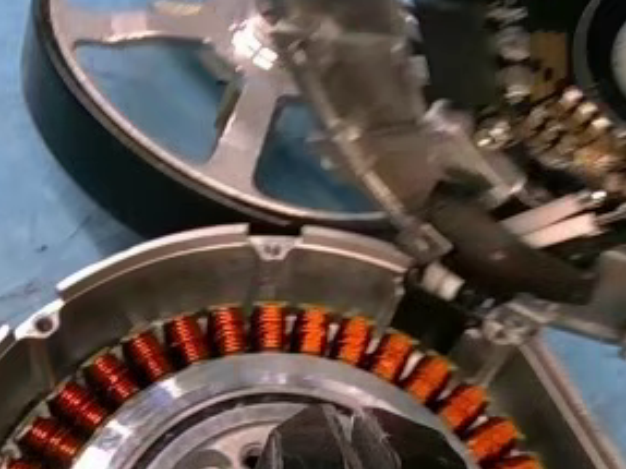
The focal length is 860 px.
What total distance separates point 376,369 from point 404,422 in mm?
28

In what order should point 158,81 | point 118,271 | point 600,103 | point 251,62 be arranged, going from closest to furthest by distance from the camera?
point 600,103
point 118,271
point 251,62
point 158,81

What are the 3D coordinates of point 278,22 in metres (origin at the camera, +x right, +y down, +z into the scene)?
(-0.004, -0.023, 0.100)

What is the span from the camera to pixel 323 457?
0.080m

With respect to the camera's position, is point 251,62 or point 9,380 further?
point 251,62

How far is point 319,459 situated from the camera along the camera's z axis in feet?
0.260

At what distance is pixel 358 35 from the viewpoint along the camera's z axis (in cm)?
9.9

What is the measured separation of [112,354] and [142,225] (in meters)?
0.022

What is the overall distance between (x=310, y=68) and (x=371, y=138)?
0.012 meters

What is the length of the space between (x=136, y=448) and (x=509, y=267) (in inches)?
2.08

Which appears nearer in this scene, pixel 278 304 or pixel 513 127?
pixel 513 127

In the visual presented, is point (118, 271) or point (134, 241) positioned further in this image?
point (134, 241)

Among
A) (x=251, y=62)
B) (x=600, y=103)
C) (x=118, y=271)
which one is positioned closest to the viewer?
(x=600, y=103)

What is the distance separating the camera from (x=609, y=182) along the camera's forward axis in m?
0.101

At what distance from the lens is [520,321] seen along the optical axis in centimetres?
12.0

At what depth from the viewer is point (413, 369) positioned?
12.2 cm

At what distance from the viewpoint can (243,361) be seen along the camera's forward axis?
0.384 ft

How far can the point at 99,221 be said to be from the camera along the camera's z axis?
0.160 metres

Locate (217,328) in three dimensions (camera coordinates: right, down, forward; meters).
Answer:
(-0.013, 0.013, 0.120)

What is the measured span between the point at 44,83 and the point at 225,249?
3.9cm

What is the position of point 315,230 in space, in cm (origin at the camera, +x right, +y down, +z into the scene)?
(0.0, 0.0, 12.2)

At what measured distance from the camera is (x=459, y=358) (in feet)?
0.413
